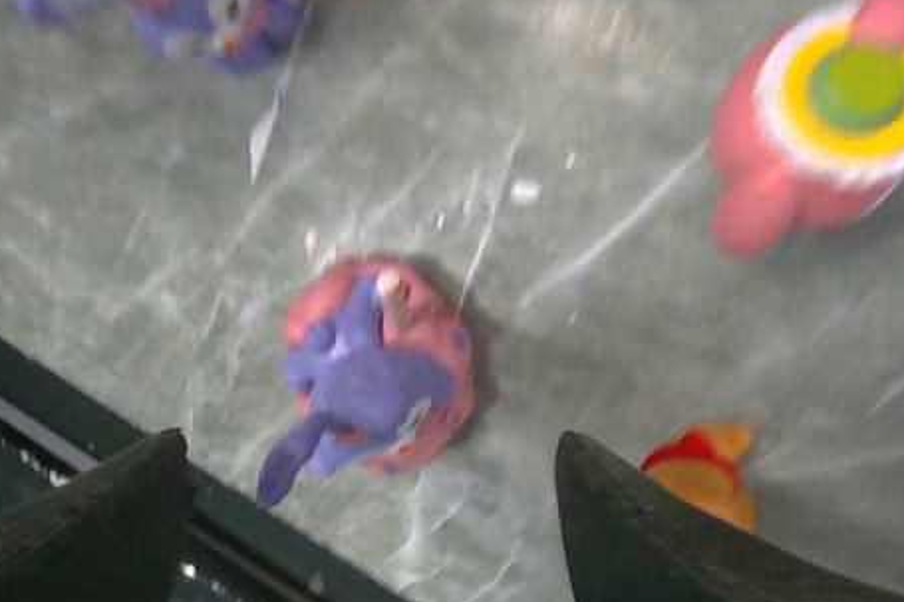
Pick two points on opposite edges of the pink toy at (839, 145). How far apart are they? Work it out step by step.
Actual size ≈ 3.8 cm
Edges: (787, 29), (870, 211)
Size in pixels = sqrt((870 - 787)^2 + (211 - 29)^2) = 200 px
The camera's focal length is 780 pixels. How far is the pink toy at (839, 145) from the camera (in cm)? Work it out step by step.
Distance from the camera = focal length * actual size / size in pixels = 780 * 3.8 / 200 = 14.8 cm
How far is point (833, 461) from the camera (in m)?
0.20
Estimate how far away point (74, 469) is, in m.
0.31
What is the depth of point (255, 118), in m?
0.25
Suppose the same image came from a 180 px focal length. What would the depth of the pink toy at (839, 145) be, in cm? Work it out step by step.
Distance from the camera = focal length * actual size / size in pixels = 180 * 3.8 / 200 = 3.4 cm
